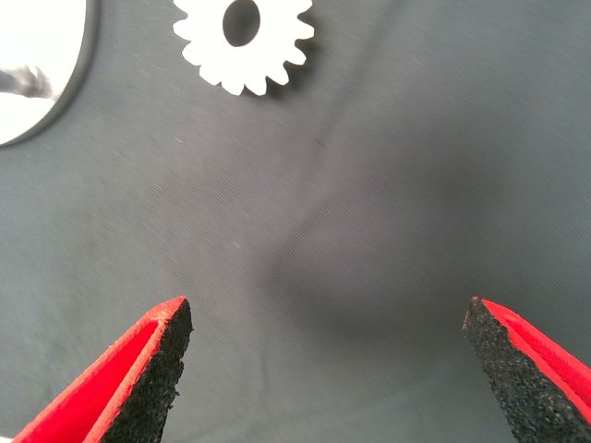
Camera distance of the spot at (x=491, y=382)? approximately 8.4 centimetres
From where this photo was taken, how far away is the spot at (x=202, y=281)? approximately 16.7 centimetres
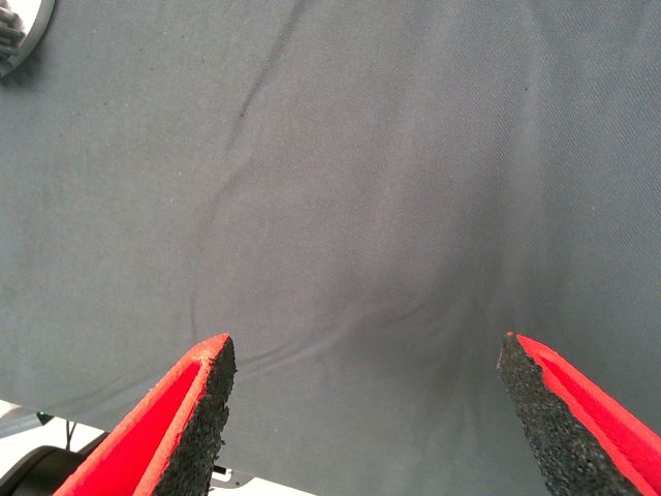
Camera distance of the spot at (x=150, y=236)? approximately 21.4 centimetres
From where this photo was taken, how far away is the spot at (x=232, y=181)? approximately 20.3 centimetres
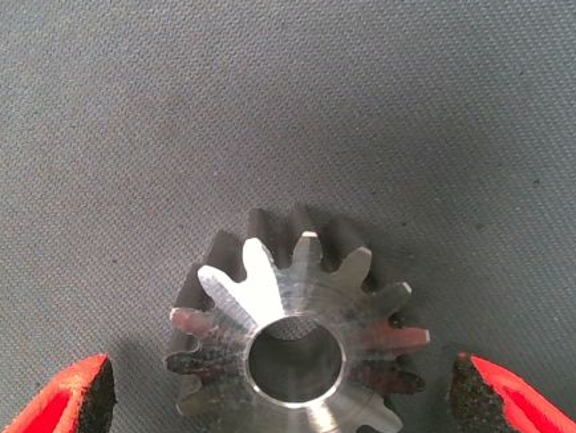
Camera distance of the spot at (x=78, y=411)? approximately 7.4 centimetres
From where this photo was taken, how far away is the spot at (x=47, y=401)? approximately 7.5 centimetres
